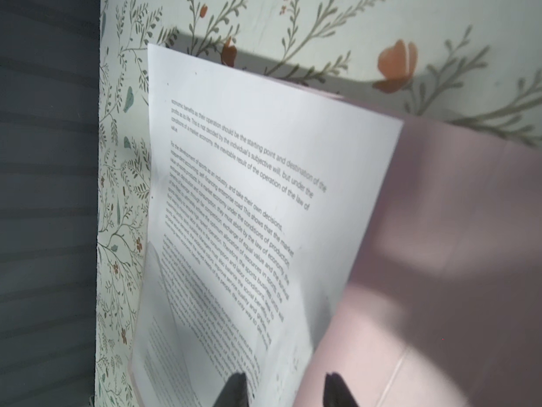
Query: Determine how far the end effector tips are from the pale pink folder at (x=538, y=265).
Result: 7.9 centimeters
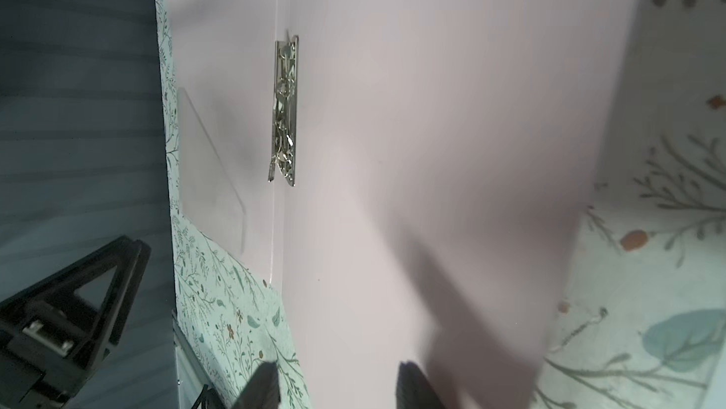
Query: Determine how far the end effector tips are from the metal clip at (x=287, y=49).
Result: 22.0 centimeters
